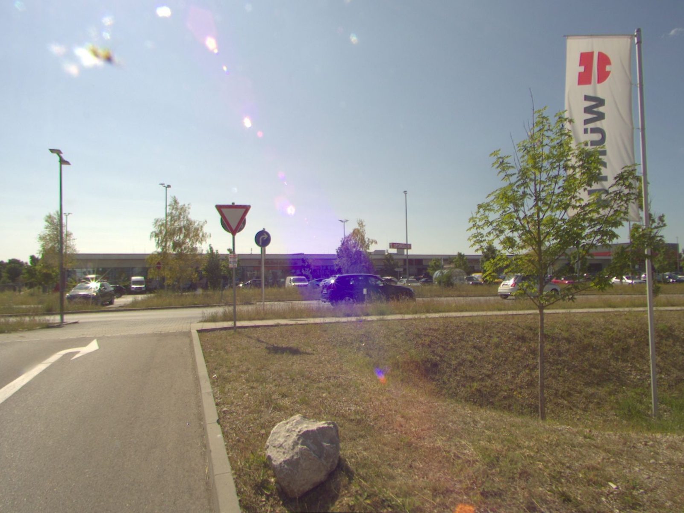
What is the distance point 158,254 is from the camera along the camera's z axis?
1295 inches

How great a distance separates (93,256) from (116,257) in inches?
134

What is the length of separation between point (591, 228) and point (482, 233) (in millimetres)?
1673

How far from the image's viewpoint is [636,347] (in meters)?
11.1

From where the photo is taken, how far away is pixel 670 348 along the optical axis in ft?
37.1

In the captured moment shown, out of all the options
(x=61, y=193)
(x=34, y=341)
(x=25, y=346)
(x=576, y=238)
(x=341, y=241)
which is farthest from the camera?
(x=341, y=241)

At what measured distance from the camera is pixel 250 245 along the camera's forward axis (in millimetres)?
15054

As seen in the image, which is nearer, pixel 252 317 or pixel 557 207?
pixel 557 207

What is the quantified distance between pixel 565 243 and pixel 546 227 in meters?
0.85

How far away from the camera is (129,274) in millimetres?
72629

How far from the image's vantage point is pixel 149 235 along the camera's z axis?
33.7 meters

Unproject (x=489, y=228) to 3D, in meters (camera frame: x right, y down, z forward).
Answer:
(2.76, -0.50, 7.96)

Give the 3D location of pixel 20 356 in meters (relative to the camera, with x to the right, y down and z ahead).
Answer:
(-5.56, 1.66, 7.05)

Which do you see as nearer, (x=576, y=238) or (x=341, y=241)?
(x=576, y=238)

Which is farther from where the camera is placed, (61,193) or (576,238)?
(61,193)

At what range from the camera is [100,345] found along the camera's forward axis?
812 centimetres

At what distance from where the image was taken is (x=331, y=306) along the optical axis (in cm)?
1510

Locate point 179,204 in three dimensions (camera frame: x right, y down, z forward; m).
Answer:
(-13.61, -4.13, 34.81)

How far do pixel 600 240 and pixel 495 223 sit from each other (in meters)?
1.76

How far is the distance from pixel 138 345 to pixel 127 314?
10.6 metres

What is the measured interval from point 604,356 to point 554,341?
1220 mm

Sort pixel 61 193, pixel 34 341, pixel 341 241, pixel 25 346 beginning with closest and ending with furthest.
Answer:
pixel 25 346
pixel 34 341
pixel 61 193
pixel 341 241

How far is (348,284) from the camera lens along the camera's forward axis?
64.1ft
